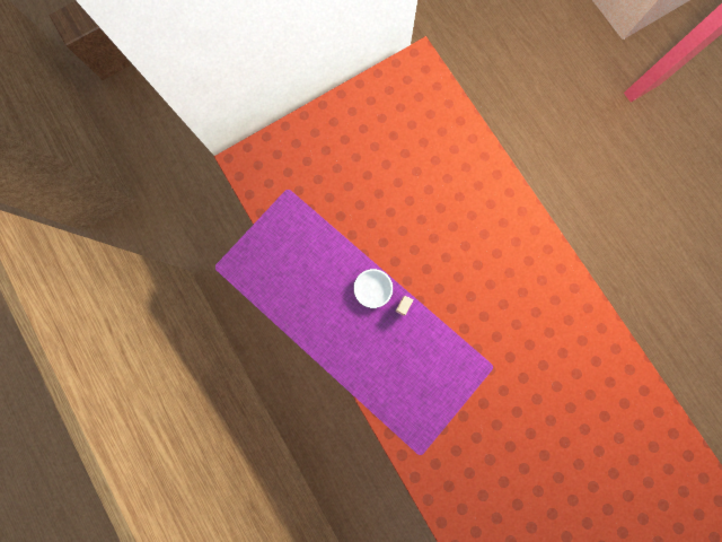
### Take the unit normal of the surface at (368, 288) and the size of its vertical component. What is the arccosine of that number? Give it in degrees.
2°

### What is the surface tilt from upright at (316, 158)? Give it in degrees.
90°

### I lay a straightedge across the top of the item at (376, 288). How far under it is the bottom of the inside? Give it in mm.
21 millimeters

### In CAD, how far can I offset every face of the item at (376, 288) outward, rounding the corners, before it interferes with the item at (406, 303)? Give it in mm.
23 millimeters

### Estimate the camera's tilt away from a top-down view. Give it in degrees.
8°

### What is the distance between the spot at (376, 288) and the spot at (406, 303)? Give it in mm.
84 millimeters

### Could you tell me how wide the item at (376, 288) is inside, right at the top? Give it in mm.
75 millimeters

